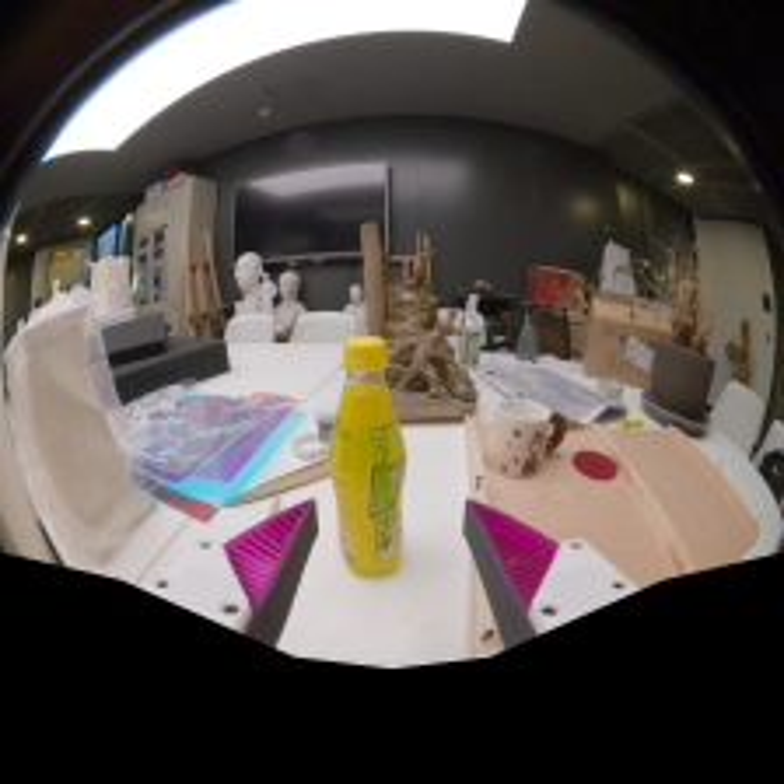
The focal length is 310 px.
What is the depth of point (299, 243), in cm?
233.9
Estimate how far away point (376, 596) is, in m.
0.240
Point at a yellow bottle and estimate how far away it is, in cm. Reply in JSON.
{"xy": [365, 446], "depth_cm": 21.4}
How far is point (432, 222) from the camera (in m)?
2.277
